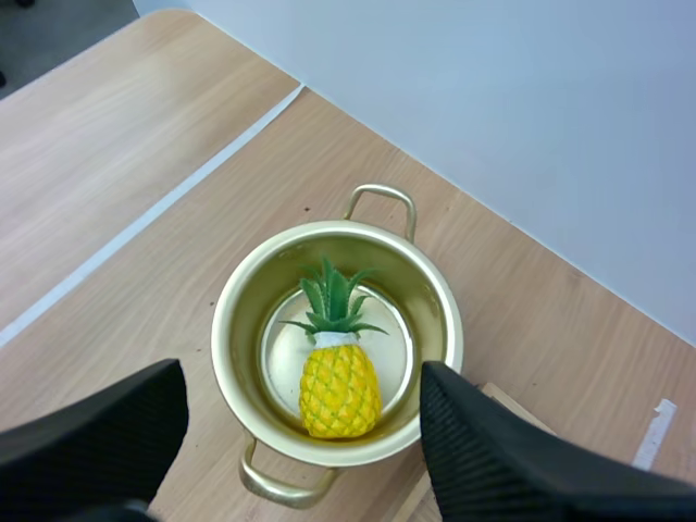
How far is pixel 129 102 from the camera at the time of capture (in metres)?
0.442

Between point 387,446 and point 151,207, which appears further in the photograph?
point 151,207

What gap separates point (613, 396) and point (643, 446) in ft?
0.130

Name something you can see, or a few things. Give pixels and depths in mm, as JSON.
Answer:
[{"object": "pot", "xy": [233, 314], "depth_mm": 283}]

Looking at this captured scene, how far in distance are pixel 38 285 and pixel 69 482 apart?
35.9 centimetres

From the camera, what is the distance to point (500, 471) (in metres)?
0.067

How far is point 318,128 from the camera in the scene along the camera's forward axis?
439mm

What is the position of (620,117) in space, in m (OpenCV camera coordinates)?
(0.171, -0.094, 0.265)

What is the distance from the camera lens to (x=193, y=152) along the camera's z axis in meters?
0.419

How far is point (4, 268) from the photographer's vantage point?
1.180 ft

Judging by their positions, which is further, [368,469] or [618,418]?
[618,418]

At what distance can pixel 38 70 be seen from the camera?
51.48 inches

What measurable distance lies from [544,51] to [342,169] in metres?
0.207

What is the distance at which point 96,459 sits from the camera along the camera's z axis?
0.252 feet

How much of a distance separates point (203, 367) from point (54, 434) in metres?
0.277

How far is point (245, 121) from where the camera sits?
1.440ft

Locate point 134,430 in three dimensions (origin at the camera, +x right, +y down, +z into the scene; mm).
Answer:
(-47, 35, 90)

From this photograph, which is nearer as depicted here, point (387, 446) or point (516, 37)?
point (387, 446)
